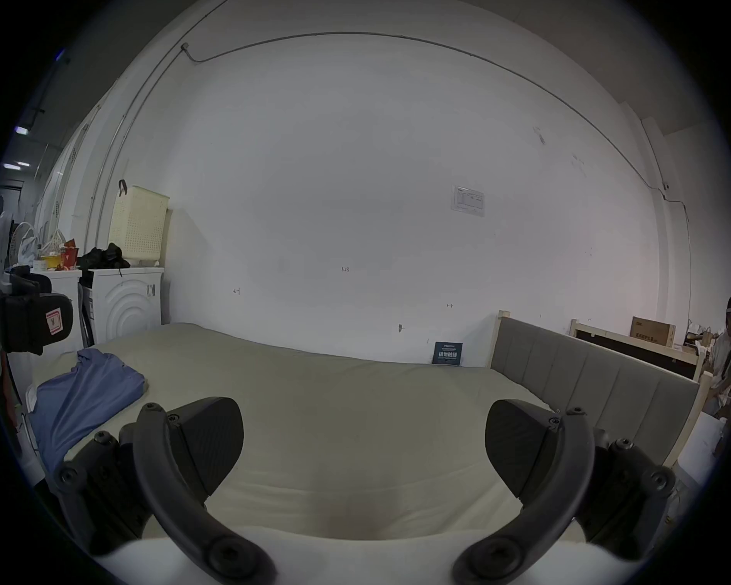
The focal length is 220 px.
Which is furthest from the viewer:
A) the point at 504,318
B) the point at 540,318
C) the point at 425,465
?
the point at 540,318

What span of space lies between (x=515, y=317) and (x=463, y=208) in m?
0.75

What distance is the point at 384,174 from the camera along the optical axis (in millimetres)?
1125

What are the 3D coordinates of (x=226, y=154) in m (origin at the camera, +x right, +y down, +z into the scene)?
(-0.942, -0.929, 1.092)

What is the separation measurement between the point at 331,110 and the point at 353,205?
28.27 inches

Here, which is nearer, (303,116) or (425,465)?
(425,465)

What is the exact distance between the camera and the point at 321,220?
113.8 cm

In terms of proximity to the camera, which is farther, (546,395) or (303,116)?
(303,116)

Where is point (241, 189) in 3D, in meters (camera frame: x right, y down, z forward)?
(-0.763, -0.633, 1.116)

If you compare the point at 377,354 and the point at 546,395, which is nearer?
the point at 546,395

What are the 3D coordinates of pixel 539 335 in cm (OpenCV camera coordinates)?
(76.8, 18.7, 75.3)

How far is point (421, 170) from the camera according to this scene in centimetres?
112.5

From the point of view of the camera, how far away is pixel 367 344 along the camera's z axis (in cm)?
117.7

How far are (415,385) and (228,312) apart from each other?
3.653 feet

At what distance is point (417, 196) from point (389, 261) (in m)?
0.41

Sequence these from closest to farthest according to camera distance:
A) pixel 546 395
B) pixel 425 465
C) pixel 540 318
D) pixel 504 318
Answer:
pixel 425 465 < pixel 546 395 < pixel 504 318 < pixel 540 318

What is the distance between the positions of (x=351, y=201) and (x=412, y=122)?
686mm

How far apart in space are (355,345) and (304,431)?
0.70 meters

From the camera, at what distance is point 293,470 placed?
0.35 meters

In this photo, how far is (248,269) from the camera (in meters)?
1.15

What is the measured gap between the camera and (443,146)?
1112 mm

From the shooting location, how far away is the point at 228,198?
3.668 ft

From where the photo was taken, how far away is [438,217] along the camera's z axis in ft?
3.76
